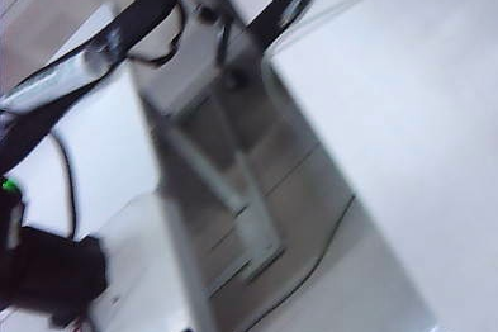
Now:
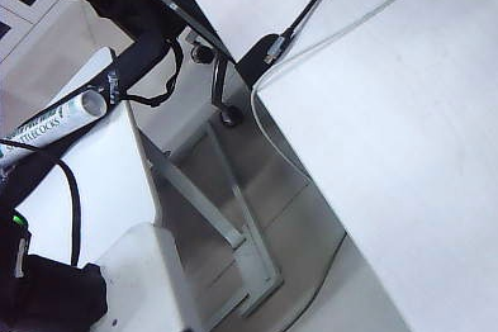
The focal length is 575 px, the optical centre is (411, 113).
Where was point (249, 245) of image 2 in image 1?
[250, 211]
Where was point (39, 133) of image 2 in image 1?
[37, 92]
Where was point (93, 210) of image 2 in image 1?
[92, 178]
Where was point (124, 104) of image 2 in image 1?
[125, 65]
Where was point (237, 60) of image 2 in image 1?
[248, 22]
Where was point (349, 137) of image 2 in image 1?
[372, 108]
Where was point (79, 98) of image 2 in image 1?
[79, 57]
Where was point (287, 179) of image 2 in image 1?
[290, 146]
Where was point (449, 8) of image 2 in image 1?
out of view
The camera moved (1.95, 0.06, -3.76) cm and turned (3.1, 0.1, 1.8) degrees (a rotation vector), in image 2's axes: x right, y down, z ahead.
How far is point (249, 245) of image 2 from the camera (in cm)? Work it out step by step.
In image 1: (250, 211)
Lens distortion: small
Without the rotation = (250, 211) rotated by (-3.1, -0.1, -1.8) degrees = (251, 249)
Parallax in y = 249 − 245 = 4 px, too small to triangulate
Estimated depth ≈ 156.2 cm
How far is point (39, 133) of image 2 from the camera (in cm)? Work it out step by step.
In image 1: (37, 92)
Lens distortion: small
Without the rotation = (37, 92) rotated by (-3.1, -0.1, -1.8) degrees = (36, 135)
Parallax in x = 36 − 39 = -3 px, too small to triangulate
Estimated depth ≈ 141.9 cm
